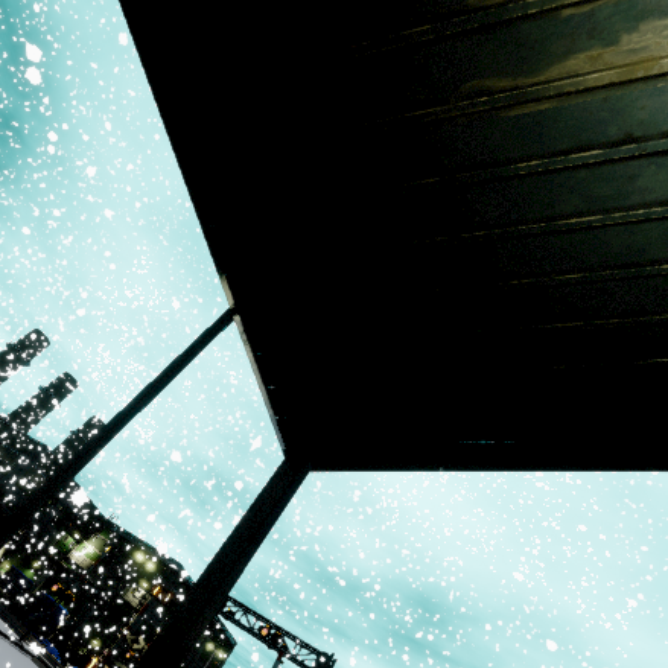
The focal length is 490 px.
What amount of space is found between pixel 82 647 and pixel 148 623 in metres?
9.15

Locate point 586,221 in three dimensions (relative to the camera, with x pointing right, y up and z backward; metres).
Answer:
(1.80, 0.80, -3.91)

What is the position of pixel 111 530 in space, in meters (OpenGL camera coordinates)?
(-30.97, -27.25, -62.21)

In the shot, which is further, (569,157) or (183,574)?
(183,574)

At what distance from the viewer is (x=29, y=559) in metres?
52.8

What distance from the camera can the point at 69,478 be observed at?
6665 millimetres

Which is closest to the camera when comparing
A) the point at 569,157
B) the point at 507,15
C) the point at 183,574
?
the point at 507,15

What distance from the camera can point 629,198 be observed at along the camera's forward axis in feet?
12.4

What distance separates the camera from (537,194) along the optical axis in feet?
12.5

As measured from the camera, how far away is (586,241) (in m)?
4.00

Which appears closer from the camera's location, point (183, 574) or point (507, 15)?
point (507, 15)

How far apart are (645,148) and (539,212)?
2.28 ft

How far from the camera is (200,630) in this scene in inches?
177

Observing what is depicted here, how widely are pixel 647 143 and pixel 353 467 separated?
4.22m

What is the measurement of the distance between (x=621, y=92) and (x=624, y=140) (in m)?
0.32

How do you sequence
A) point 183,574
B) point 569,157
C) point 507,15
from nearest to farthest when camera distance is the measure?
point 507,15 < point 569,157 < point 183,574

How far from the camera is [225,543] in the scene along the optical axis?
5029 mm

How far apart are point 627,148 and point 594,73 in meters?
0.56

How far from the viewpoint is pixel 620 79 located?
3.36 meters

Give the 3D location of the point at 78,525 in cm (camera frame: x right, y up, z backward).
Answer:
(-3602, -2695, -6244)

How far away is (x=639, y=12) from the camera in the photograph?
315 centimetres

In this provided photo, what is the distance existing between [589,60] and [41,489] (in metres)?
7.61
